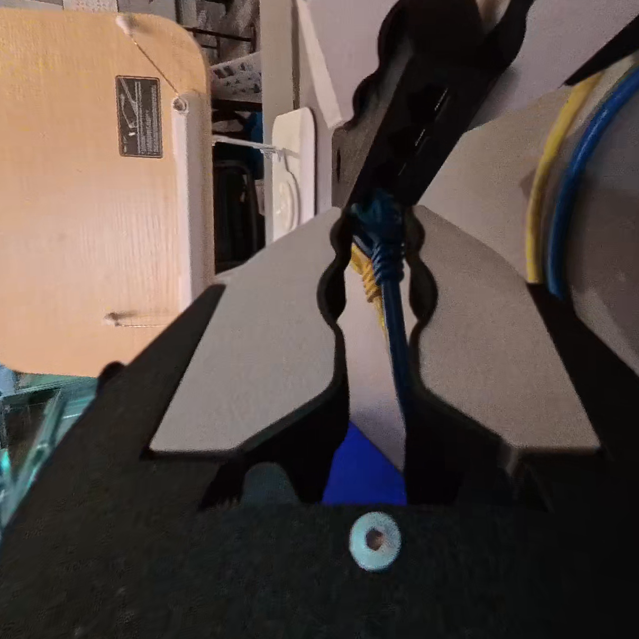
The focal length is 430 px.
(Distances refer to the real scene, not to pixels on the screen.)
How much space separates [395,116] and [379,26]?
0.023m

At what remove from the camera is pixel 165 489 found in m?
0.067

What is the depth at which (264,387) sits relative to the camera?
3.02 inches

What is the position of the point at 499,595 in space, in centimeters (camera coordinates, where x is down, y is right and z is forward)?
(2.8, 2.0, 4.8)

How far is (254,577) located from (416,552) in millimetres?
18

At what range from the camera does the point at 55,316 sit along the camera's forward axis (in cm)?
47.1

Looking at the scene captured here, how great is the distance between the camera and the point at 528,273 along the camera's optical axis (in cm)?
18.7

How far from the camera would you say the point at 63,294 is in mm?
461

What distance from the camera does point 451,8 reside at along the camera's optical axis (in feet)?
0.310

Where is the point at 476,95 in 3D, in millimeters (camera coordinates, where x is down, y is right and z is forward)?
(-58, 41, 96)

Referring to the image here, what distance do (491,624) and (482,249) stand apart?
0.073 m

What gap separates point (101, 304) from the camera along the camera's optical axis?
459mm

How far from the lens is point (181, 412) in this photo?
75 mm

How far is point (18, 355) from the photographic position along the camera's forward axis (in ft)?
1.620

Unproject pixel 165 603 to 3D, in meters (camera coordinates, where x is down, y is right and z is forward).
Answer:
(0.028, -0.015, 0.053)
